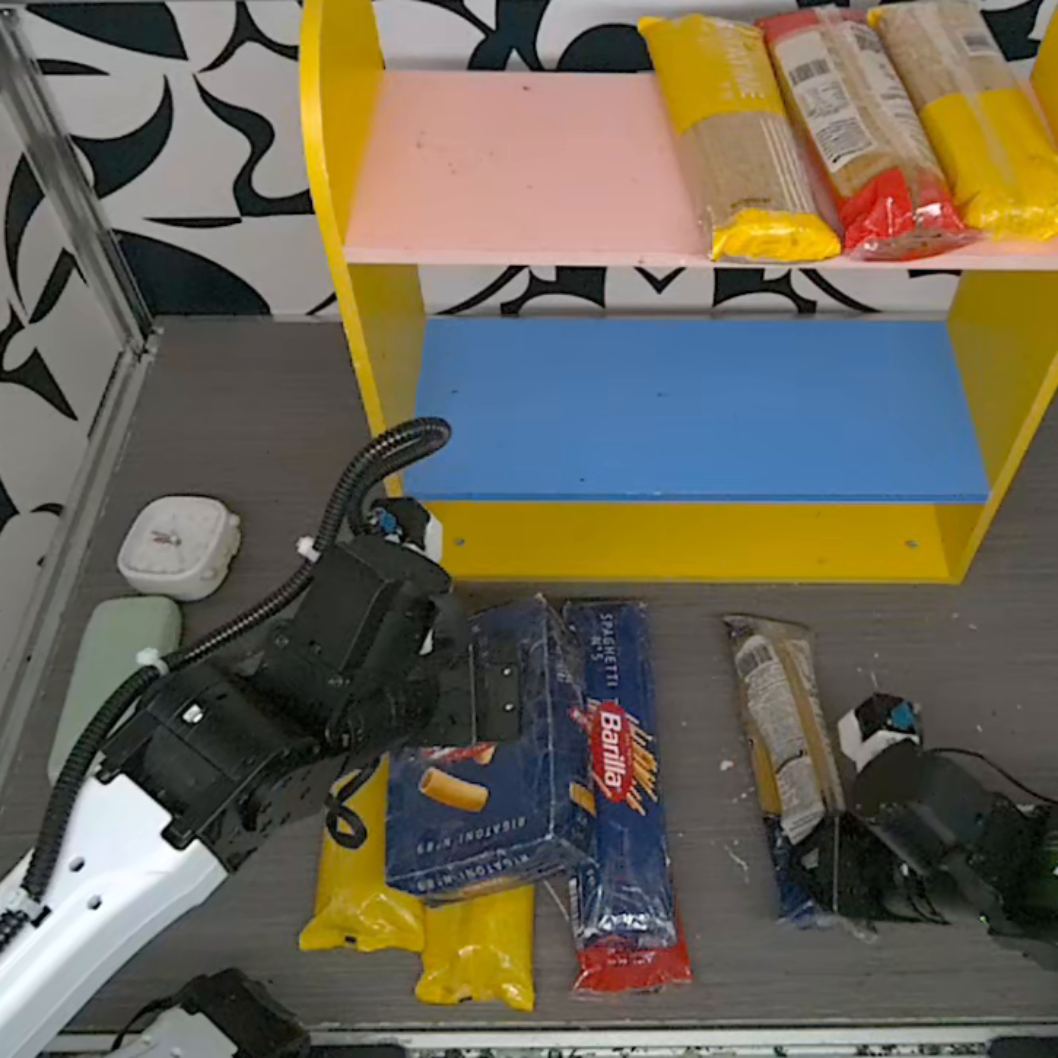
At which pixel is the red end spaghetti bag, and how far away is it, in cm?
(867, 136), 72.9 cm
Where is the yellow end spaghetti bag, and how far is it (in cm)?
(1007, 164), 71.9 cm
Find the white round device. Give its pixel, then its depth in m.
(174, 546), 1.001 m
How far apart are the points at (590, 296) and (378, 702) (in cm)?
74.5
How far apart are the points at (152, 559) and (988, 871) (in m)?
0.75
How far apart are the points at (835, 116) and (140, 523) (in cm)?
71.3
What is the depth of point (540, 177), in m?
0.76
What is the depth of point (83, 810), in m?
0.47
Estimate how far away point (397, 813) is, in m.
0.81
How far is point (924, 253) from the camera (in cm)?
69.6
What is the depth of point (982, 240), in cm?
69.2
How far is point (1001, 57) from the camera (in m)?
0.81
